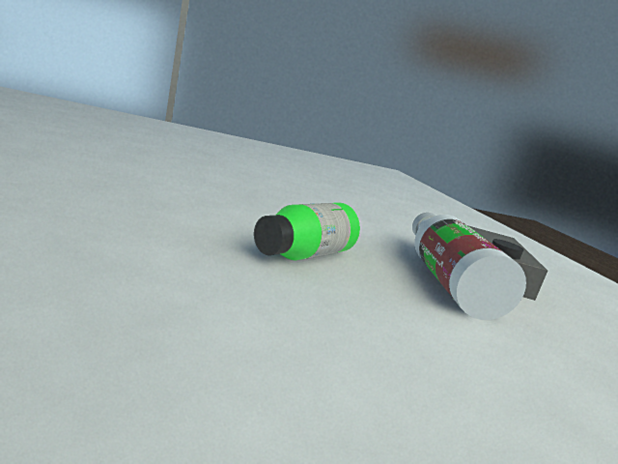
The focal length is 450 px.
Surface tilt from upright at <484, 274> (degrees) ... 0
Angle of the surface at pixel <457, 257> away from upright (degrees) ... 27
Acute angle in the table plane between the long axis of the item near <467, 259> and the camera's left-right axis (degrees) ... 86
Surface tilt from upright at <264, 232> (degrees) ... 0
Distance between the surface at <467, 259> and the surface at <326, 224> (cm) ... 11
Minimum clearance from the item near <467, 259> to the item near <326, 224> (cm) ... 6
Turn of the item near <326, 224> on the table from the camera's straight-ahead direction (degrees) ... 37
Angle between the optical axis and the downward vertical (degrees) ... 73
